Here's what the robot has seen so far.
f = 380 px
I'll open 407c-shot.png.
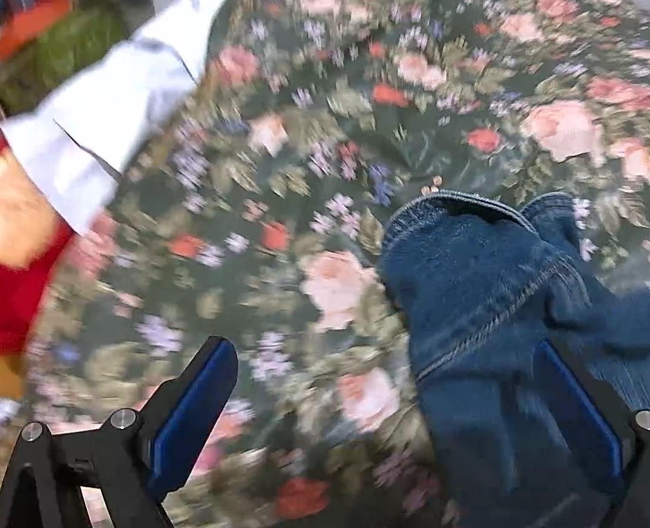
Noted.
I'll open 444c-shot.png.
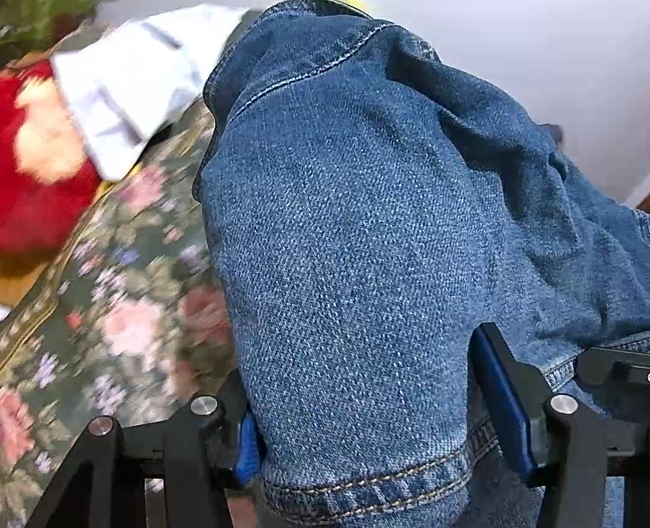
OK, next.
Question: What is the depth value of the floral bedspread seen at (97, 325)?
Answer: 0.263 meters

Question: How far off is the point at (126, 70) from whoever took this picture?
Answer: 0.436 meters

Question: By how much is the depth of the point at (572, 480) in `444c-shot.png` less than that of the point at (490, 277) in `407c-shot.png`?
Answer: 0.103 meters

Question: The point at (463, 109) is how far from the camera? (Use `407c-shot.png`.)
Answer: 0.236 meters

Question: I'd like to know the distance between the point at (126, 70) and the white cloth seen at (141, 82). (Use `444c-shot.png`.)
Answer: 0.034 meters

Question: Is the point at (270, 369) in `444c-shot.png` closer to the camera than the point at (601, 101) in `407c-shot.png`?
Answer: yep

